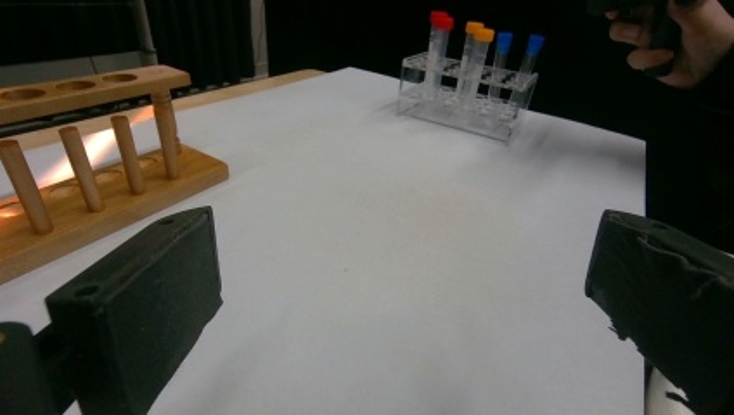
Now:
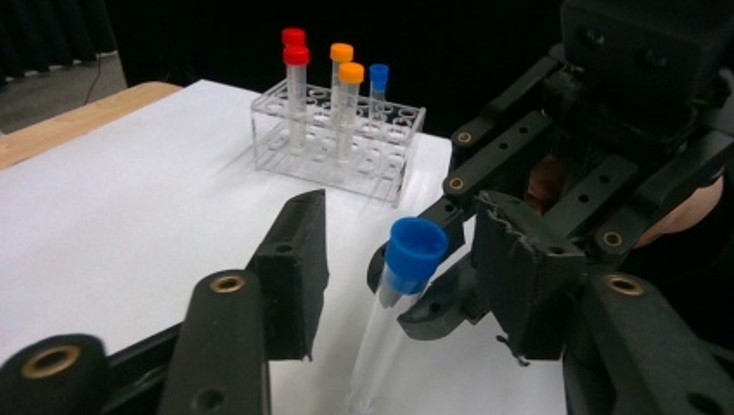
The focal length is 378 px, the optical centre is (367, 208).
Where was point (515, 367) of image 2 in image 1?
hidden
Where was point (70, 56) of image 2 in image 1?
[222, 78]
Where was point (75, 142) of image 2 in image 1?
[270, 91]
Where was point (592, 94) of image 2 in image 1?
out of view
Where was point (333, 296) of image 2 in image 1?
[459, 181]
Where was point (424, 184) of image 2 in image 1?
[532, 136]
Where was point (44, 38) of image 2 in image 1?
[207, 64]
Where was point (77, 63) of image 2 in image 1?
[225, 85]
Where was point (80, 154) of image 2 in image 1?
[274, 97]
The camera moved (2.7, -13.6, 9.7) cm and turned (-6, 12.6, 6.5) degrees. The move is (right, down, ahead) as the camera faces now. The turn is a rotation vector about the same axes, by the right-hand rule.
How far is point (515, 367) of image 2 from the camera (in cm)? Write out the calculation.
In image 1: hidden, so can't triangulate
Depth ≈ 24.7 cm
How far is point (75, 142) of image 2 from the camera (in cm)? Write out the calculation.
In image 1: (270, 91)
Lens distortion: small
Without the rotation = (270, 91) rotated by (6, -12.6, -6.5) degrees = (151, 51)
Disparity in y = 51 − 142 = -91 px
Pixels from centre = 51 − 208 = -157 px
Depth = (focal length × move down − pixels from centre × move ahead) / disparity = (378 × (-13.6) − (-157) × 9.7) / (-91) = (-5140.8 − (-1522.9)) / (-91) = -3617.9 / (-91) = 39.8 cm
